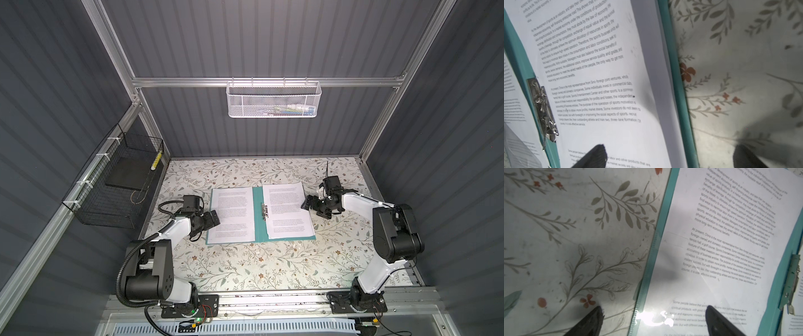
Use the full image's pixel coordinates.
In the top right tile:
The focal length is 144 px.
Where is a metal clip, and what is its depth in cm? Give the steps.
Pixel: (543, 105)
Edges: (535, 77), (550, 141)
Apparent span = sqrt((550 - 535)**2 + (141 - 77)**2) = 66 px
Real span ~ 9.4 cm
Depth = focal length * real span / apparent span = 144 * 9.4 / 66 = 20.5 cm
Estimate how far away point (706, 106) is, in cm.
10.4
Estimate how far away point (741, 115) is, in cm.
9.4
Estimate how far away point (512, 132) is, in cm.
29.6
